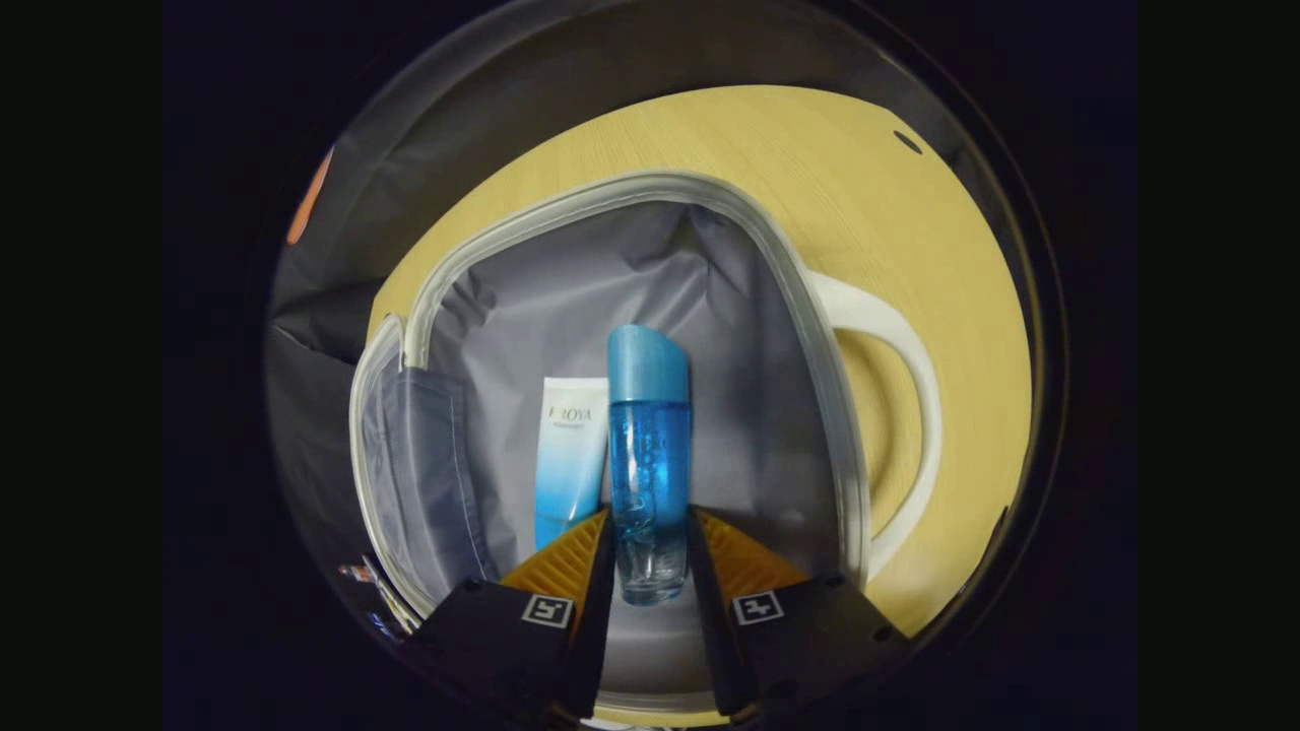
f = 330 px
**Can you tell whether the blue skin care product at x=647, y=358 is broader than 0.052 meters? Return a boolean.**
false

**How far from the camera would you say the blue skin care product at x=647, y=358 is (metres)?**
0.166 meters

